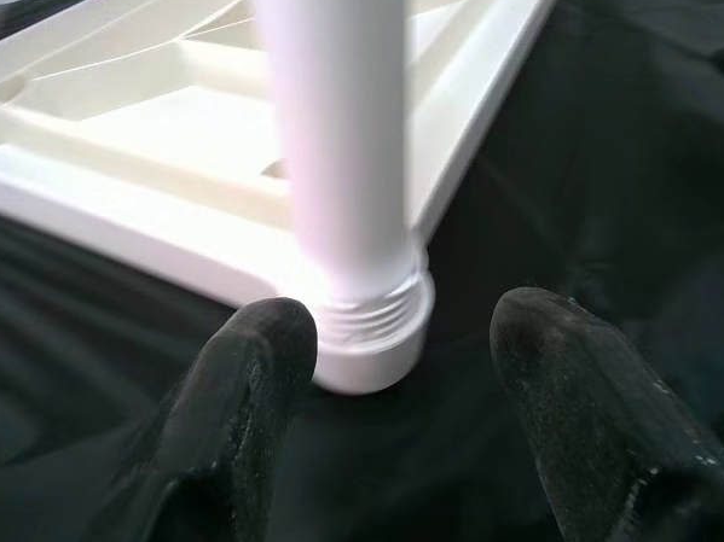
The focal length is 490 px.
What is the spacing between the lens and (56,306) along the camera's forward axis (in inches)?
8.89

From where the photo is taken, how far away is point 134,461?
0.183 feet

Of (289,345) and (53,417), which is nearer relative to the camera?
(289,345)

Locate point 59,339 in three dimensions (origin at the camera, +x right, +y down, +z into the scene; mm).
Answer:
(-133, 30, 214)

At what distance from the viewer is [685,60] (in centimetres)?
34.8

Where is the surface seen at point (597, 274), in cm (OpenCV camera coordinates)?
(10.8, 0.2, 22.5)

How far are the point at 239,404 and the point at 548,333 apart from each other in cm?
4.8

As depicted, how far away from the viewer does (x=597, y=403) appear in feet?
0.212

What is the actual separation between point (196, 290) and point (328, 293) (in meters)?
0.095

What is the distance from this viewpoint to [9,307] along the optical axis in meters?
0.229

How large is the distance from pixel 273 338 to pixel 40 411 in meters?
0.166

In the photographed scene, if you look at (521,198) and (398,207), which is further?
(521,198)

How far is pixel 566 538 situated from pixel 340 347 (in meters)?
0.089

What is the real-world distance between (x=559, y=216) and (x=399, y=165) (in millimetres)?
151

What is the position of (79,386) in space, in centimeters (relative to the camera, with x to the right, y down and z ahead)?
(-11.5, 4.7, 19.8)

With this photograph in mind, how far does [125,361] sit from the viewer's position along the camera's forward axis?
0.664 feet

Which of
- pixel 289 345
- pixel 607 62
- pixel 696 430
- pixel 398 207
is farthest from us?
pixel 607 62

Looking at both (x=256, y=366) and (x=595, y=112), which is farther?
(x=595, y=112)

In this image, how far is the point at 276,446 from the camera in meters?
0.079

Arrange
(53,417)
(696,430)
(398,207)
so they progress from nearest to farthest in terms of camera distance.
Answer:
(696,430) < (398,207) < (53,417)

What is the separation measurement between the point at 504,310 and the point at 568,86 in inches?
11.47

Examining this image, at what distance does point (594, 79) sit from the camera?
33.5 cm

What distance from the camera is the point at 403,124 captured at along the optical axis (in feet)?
0.396
